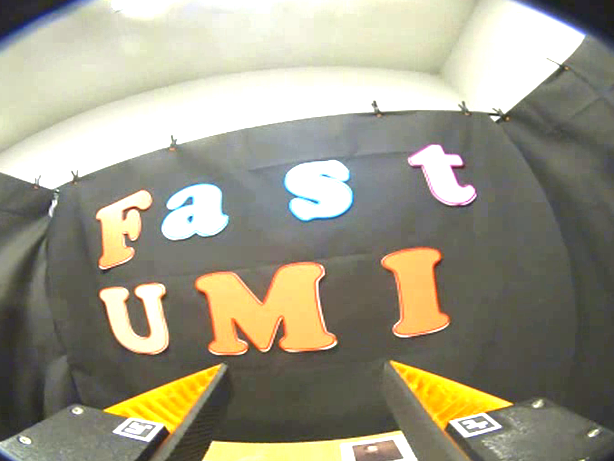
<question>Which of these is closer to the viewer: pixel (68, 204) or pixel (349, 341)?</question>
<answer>pixel (349, 341)</answer>
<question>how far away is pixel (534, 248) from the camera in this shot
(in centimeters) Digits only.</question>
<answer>66.1</answer>
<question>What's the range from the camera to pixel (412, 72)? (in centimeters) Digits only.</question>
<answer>161.1</answer>
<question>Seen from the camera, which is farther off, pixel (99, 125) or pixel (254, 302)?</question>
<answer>pixel (99, 125)</answer>
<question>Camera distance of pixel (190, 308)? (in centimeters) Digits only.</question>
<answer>68.4</answer>
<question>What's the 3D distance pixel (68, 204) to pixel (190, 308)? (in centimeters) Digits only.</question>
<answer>66.8</answer>
